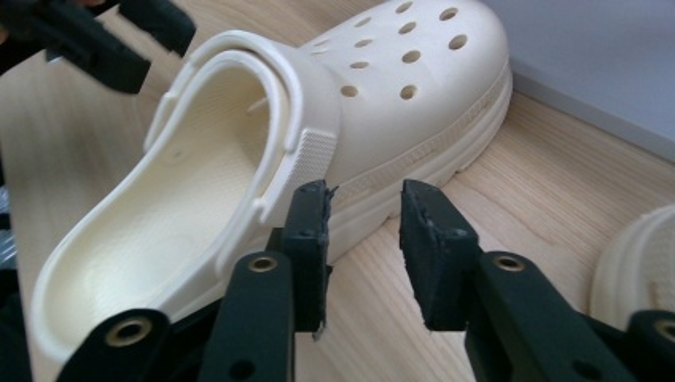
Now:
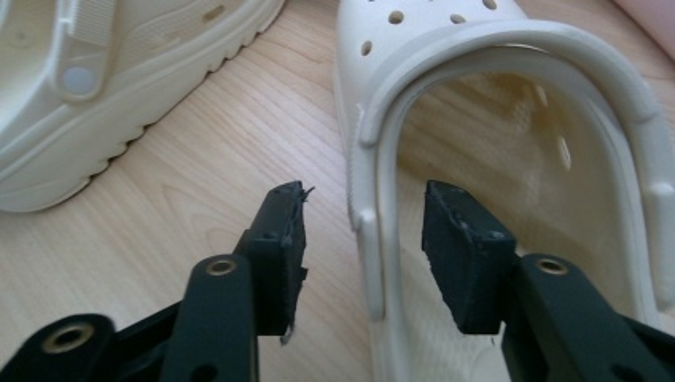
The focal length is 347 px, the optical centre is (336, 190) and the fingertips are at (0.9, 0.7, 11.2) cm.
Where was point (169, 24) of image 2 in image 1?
[371, 175]
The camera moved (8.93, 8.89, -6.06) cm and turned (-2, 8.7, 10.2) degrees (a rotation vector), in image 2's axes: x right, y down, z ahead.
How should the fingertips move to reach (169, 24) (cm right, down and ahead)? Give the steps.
In image 1: (371, 175)
Lens distortion: small
Without the rotation = (371, 175) rotated by (2, -8.7, -10.2) degrees = (314, 162)
Shift in x = 314 - 169 = 145 px
Pixels from centre = 314 - 336 = -22 px
Depth = (focal length * move right - pixels from centre * move ahead) / shift = (347 * 8.93 - (-22) * (-6.06)) / 145 = (3098.71 - 133.32) / 145 = 2965.39 / 145 = 20.5 cm
Right of the camera ≈ -10.0 cm
Down from the camera ≈ -9.9 cm
Offset = (right, down, depth) - fingertips = (-10.0, -9.9, 20.5) - (0.9, 0.7, 11.2) = (-10.9, -10.6, 9.3) cm
Would the fingertips close on that exact spot? no
